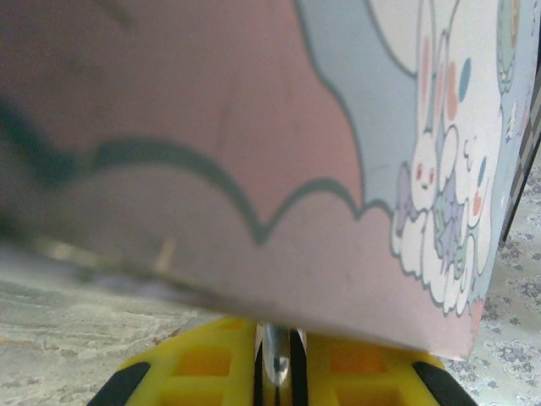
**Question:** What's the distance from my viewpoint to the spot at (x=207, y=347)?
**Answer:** about 2.8 inches

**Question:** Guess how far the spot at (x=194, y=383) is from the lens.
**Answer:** about 2.3 inches

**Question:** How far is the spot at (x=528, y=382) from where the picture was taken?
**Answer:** about 21.0 inches

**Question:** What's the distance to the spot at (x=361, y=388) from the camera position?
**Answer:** about 2.2 inches

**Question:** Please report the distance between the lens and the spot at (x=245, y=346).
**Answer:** about 2.7 inches

